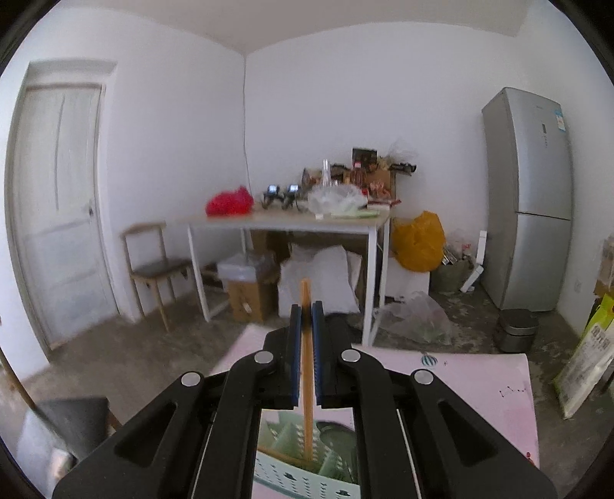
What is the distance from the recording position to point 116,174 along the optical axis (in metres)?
1.242

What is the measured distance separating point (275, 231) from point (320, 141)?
0.969 m

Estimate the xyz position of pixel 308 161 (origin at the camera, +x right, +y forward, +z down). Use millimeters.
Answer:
(43, 2182, -900)

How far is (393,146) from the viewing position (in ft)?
5.394

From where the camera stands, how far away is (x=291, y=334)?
0.096 metres

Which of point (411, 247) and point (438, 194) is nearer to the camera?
point (411, 247)

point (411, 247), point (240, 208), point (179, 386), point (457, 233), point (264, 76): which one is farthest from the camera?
point (264, 76)

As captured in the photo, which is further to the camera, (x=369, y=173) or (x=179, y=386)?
(x=369, y=173)

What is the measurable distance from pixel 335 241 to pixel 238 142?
1596 millimetres

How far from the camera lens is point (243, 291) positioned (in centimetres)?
146.0

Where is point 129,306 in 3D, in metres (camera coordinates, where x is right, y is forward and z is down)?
(-1.352, 1.430, 0.412)

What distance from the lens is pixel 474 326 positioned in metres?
1.201

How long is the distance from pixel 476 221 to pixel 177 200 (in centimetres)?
260.0

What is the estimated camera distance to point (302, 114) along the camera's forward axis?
2088mm

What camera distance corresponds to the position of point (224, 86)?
6.630ft

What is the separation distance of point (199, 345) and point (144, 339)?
441 millimetres

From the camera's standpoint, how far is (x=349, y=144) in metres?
1.976

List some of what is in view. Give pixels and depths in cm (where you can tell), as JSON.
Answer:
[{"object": "grey refrigerator", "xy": [533, 191]}, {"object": "white walls", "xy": [345, 96], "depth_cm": 186.5}, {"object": "chopstick", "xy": [306, 345]}]
